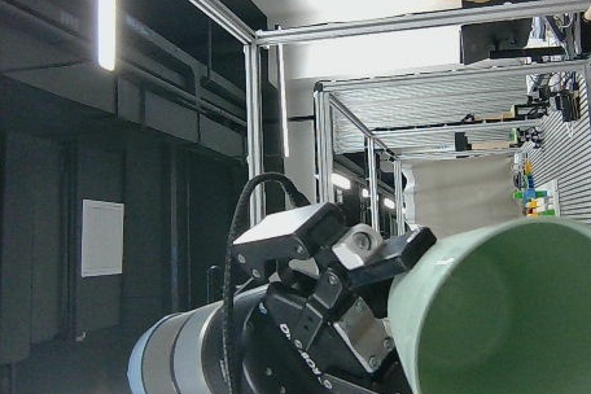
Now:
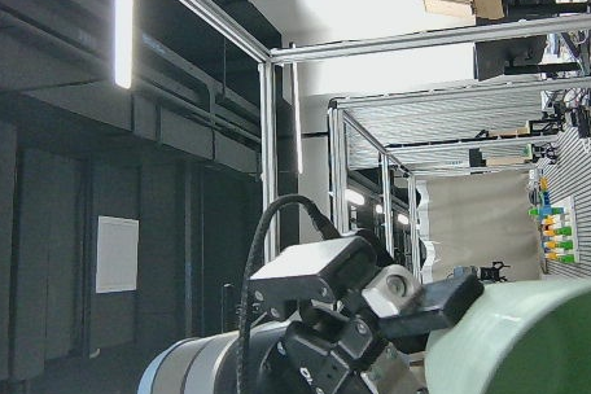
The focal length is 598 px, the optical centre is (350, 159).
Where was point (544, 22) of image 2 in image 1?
[530, 5]
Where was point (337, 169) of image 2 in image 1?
[323, 152]
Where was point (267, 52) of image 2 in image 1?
[252, 33]
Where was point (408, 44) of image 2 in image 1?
[395, 27]
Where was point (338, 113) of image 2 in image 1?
[324, 96]
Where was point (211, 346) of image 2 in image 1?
[198, 315]
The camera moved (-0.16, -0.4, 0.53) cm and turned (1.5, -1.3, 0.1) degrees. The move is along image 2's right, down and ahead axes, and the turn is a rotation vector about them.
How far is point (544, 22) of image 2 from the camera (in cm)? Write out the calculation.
Match in image 1: (530, 5)
Lens distortion: small
Corrected for the turn = (530, 5) rotated by (-1.5, 1.3, -0.1) degrees = (543, 20)
Parallax in y = 20 − 22 = -2 px, too small to triangulate
Depth ≈ 140.7 cm
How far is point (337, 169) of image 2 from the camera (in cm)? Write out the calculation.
Match in image 1: (323, 152)
Lens distortion: small
Corrected for the turn = (323, 152) rotated by (-1.5, 1.3, -0.1) degrees = (337, 168)
Parallax in y = 168 − 169 = -1 px, too small to triangulate
Depth ≈ 218.3 cm
